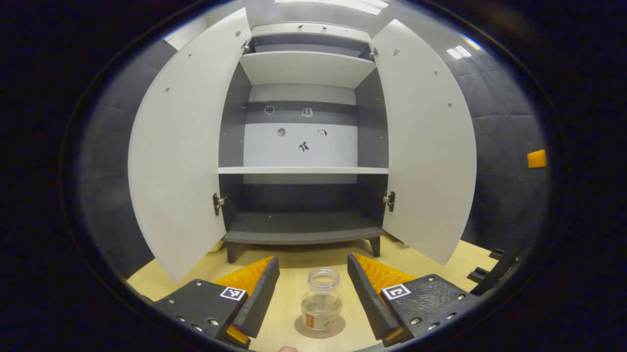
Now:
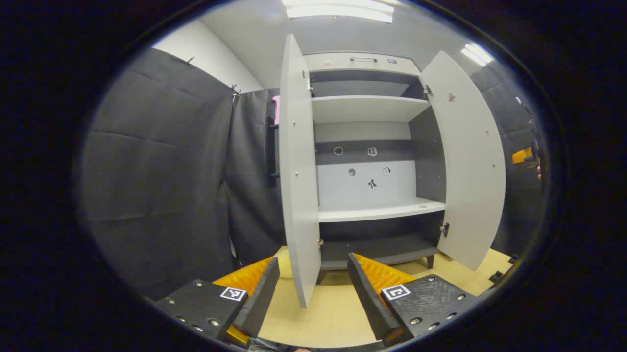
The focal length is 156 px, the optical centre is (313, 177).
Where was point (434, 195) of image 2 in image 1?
[377, 163]
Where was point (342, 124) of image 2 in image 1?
[279, 85]
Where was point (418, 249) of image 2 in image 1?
[356, 227]
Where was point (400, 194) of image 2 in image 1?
[337, 159]
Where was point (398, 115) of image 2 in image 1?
[343, 79]
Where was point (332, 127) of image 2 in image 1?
[269, 88]
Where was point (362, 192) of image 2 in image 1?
[291, 154]
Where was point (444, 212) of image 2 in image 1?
[386, 177]
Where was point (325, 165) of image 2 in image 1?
[253, 124]
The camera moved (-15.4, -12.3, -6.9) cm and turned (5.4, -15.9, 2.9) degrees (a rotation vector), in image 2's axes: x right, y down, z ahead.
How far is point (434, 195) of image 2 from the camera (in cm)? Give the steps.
In image 1: (377, 163)
Lens distortion: too large to triangulate
Depth ~ 52.1 cm
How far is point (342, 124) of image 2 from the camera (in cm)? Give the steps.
In image 1: (279, 85)
Lens distortion: too large to triangulate
Depth ~ 75.8 cm
